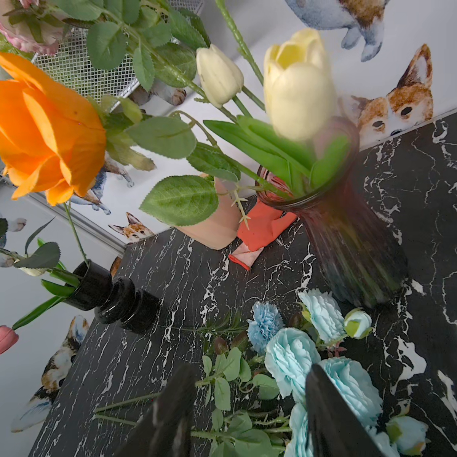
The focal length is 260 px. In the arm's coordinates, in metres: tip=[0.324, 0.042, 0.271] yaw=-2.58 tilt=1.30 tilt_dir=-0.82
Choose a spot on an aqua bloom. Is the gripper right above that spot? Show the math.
Aqua bloom: at (348, 375)
Where the gripper would land: (405, 454)
Gap right in the picture ≈ -0.020 m
Gap up in the picture ≈ 0.055 m
Picture right, in the arm's axes = (cos(yaw), sin(yaw)) = (cos(-2.58), sin(-2.58)) = (-0.846, -0.533)
Picture up, in the arm's axes = (-sin(yaw), cos(yaw)) = (0.533, -0.846)
Move = gap right × picture right + gap up × picture up = -0.020 × (-0.846, -0.533) + 0.055 × (0.533, -0.846) = (0.046, -0.036) m
Target = tip + move = (0.324, 0.042) + (0.046, -0.036) = (0.370, 0.006) m
Distance to move = √(0.046² + (-0.036)²) = 0.058 m
Lined up (within 0.02 m)? 0.058 ≥ 0.02, so no
